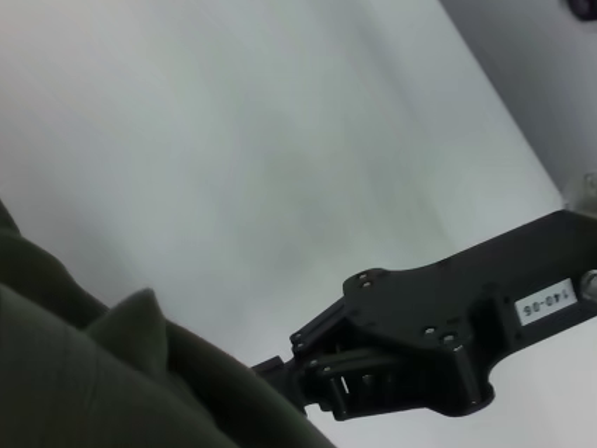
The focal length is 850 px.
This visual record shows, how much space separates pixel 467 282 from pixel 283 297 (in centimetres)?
14.0

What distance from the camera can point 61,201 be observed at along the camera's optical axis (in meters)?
0.347

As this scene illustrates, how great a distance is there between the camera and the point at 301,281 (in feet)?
1.397

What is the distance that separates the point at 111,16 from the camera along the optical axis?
40.5cm

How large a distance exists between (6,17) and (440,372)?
237mm

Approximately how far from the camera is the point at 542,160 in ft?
2.240

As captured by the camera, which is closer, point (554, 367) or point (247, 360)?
point (247, 360)

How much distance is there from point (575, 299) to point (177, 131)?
201 millimetres

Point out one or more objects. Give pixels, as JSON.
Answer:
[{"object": "shirt", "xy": [18, 426]}]

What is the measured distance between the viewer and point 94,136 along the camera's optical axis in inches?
14.62

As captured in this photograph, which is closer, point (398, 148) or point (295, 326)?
point (295, 326)

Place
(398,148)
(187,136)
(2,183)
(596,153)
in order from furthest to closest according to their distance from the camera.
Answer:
(596,153) > (398,148) > (187,136) > (2,183)

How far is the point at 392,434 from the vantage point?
42.9cm

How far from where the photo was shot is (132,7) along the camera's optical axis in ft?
1.368

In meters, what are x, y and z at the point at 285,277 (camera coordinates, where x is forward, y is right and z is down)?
(0.420, -0.006, 0.026)

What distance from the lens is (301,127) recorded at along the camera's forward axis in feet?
1.547

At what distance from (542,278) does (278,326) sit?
15.0 cm

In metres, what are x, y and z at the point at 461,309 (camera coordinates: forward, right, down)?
(0.276, 0.051, 0.027)
